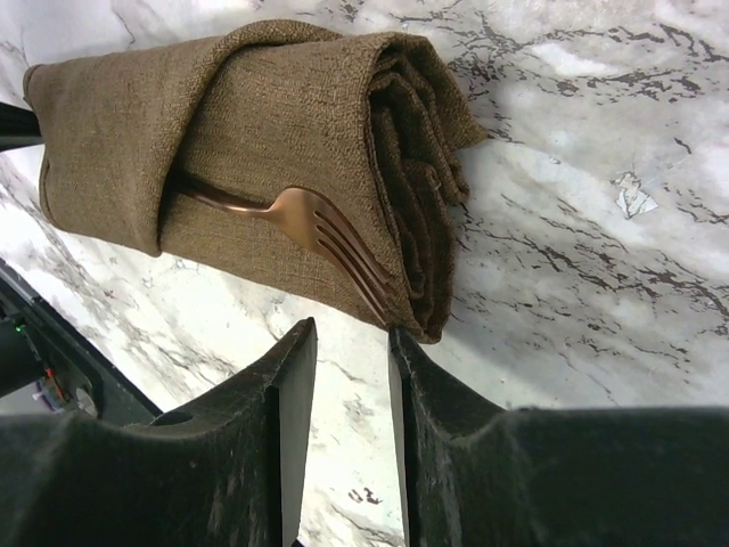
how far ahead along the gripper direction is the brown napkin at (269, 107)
3.5 centimetres
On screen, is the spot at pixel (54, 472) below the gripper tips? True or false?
true
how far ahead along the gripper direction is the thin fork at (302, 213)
2.5 centimetres
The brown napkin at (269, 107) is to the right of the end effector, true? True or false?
false
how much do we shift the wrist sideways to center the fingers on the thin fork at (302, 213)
left by 1.5 centimetres
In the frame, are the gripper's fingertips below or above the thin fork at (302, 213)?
below
